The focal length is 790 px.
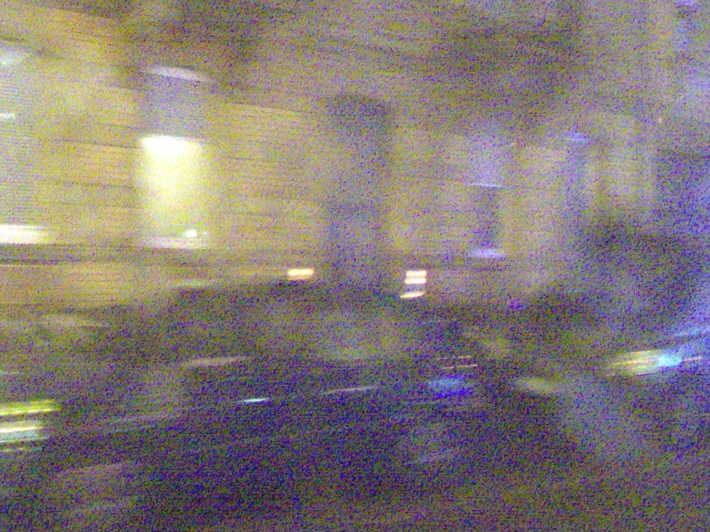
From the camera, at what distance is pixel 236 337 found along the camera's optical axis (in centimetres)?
459

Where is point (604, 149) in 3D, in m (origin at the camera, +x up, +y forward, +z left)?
(1.99, 15.00, -4.33)

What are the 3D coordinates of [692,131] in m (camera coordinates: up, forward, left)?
(2.54, 16.78, -6.45)

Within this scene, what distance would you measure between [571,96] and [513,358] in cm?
643

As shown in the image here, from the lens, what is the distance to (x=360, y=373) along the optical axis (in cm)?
522

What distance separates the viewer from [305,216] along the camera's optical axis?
1066 cm

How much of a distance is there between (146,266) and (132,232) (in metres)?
0.45

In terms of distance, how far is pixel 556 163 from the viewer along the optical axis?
1448 centimetres

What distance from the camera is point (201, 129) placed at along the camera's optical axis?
9.84 metres

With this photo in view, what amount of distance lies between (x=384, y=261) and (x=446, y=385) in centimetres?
611

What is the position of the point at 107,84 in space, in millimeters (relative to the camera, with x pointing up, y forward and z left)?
(2036, 8814, 2875)

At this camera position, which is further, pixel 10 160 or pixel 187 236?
pixel 187 236

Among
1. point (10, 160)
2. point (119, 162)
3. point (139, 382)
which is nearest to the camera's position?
point (139, 382)

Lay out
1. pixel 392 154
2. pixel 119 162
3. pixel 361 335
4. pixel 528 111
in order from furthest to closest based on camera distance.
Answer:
pixel 528 111, pixel 392 154, pixel 119 162, pixel 361 335

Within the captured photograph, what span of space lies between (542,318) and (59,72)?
18.5 ft

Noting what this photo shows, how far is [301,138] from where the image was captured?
10.6 meters

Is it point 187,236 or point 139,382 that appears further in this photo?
point 187,236

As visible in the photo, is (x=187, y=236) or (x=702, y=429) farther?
(x=187, y=236)

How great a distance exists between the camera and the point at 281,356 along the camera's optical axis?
487 centimetres

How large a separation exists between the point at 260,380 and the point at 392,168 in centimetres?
740

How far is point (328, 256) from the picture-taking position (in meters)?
11.1

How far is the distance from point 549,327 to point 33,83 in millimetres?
5965

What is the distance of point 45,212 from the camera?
8.43 meters
